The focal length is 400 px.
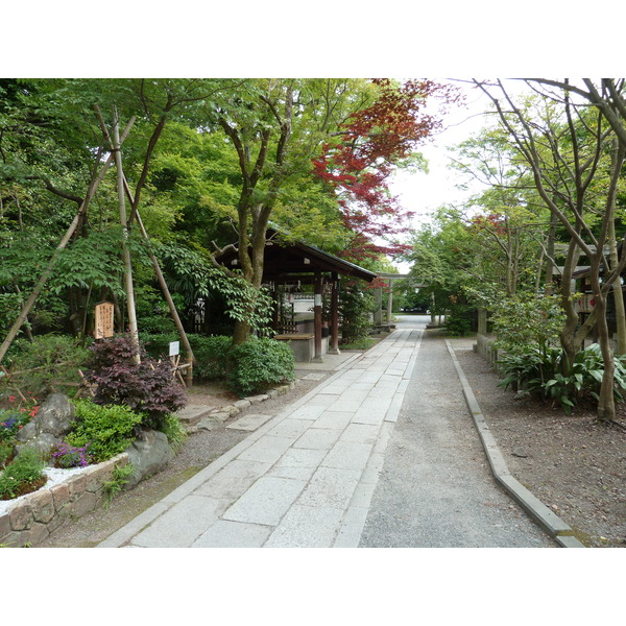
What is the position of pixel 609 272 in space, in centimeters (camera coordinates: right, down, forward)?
(342, -46, 456)

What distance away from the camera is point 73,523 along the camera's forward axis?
2688 mm

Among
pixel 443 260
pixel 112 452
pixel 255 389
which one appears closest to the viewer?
pixel 112 452

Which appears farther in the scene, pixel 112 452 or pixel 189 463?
pixel 189 463

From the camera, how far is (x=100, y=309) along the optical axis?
402 cm

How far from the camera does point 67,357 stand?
4.66m

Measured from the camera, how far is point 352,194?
1064cm

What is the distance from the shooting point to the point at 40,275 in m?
3.71

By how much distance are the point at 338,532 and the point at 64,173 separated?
19.5ft

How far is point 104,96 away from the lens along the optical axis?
141 inches

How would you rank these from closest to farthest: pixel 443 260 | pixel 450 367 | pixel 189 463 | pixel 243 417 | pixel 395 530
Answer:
pixel 395 530, pixel 189 463, pixel 243 417, pixel 450 367, pixel 443 260

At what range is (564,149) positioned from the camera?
6.17 m

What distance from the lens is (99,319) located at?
158 inches

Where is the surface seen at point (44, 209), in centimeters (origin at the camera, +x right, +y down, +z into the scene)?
(-417, -161, 616)

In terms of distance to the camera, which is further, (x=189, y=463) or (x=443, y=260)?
(x=443, y=260)

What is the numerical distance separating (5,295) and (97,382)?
180 centimetres

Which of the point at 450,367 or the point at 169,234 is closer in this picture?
the point at 169,234

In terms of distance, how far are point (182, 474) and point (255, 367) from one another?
2.90 meters

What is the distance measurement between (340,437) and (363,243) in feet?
28.7

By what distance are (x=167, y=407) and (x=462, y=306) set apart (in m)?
15.0

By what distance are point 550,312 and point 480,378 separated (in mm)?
2765

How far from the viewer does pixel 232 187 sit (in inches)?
368

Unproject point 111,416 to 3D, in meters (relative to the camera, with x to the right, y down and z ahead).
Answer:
(-1.70, 0.87, 3.34)
